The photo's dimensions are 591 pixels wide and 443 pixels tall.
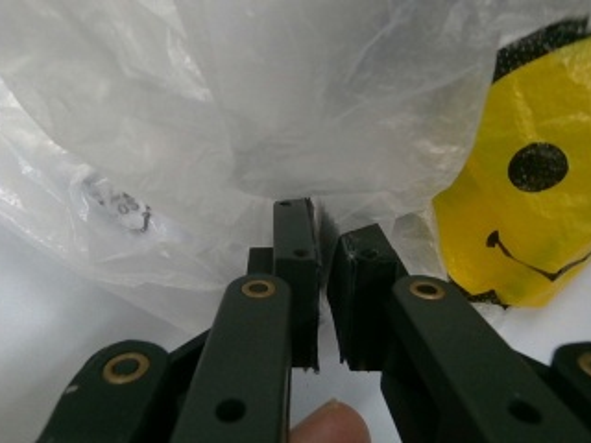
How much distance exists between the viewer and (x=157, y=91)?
0.469 ft

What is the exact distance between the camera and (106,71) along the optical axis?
0.475ft

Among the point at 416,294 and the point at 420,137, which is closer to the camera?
the point at 416,294

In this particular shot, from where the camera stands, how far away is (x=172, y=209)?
13.7 cm

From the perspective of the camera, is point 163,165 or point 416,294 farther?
point 163,165

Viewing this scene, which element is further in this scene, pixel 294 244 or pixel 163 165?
pixel 163 165

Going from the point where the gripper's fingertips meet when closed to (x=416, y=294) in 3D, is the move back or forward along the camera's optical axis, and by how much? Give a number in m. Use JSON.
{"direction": "back", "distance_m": 0.044}

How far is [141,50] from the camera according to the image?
14.3cm

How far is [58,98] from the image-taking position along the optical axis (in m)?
0.147

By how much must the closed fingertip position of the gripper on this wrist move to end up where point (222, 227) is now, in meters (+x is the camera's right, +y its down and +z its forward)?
(-0.028, -0.005, 0.016)

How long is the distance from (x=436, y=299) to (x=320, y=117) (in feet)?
0.228

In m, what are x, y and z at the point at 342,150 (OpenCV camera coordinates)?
(0.013, -0.020, 0.116)

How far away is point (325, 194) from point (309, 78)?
1.51 inches

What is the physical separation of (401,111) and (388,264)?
53mm

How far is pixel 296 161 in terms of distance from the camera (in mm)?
118

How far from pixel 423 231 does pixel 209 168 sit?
7.0cm

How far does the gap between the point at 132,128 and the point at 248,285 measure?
95 millimetres

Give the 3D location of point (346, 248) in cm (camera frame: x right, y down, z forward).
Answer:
(1.1, 0.6, 8.5)

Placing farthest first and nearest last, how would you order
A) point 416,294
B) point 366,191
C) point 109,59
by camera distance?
point 109,59
point 366,191
point 416,294

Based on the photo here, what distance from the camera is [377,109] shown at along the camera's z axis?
115mm

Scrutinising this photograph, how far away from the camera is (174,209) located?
13.7 centimetres

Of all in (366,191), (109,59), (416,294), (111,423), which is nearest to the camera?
(111,423)

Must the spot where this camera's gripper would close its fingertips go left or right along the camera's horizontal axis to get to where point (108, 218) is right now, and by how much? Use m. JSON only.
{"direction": "left", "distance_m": 0.074}

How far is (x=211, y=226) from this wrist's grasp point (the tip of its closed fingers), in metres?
0.037

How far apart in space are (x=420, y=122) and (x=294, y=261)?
0.059 m

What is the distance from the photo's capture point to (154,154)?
0.454 ft

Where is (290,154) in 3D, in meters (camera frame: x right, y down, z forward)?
(-0.001, -0.020, 0.119)
